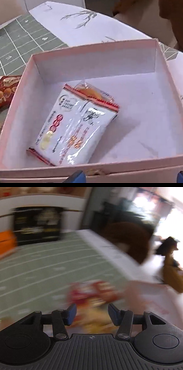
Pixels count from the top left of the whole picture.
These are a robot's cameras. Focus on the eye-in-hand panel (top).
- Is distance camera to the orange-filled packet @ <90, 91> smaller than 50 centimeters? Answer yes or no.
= yes
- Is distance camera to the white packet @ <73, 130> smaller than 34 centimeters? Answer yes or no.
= yes
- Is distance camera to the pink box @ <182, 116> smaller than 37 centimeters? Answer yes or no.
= yes
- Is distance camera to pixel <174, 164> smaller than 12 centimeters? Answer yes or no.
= no
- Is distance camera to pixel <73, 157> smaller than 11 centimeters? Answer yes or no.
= no
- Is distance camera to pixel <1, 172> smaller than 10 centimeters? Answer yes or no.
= no
